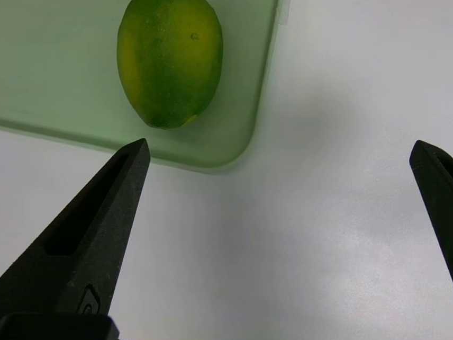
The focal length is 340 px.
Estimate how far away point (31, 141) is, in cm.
26.6
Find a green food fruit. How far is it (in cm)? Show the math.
Location: (169, 38)
Opposite edges: (117, 55), (222, 55)
Apparent size = 222 − 117 = 105 px
Real size ≈ 5.9 cm
Distance from the camera = focal length × real size ÷ apparent size = 340 × 5.9 ÷ 105 = 19.1 cm
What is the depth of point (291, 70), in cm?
23.6
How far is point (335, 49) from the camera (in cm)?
23.1
